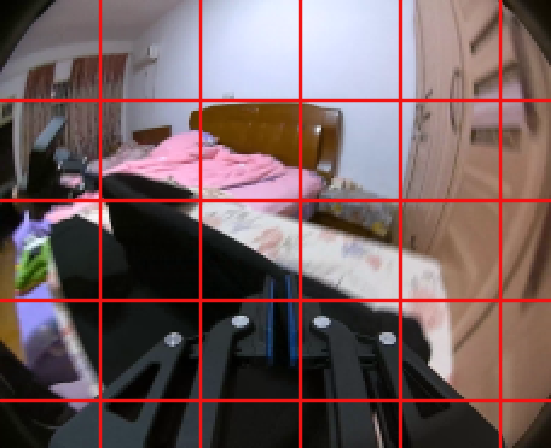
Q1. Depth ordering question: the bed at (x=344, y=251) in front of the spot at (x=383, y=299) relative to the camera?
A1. no

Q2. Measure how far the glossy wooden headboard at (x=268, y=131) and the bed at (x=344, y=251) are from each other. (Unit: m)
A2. 1.61 m

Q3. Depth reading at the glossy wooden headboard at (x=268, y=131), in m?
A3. 1.76 m

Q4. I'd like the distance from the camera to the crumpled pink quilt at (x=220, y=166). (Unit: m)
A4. 1.38 m

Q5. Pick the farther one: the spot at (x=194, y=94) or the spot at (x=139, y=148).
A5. the spot at (x=139, y=148)

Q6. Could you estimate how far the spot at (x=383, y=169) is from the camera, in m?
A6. 1.55 m

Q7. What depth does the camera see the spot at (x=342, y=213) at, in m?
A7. 1.45 m

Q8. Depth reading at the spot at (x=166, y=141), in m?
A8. 1.72 m

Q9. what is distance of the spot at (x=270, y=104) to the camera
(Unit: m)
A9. 1.73 m

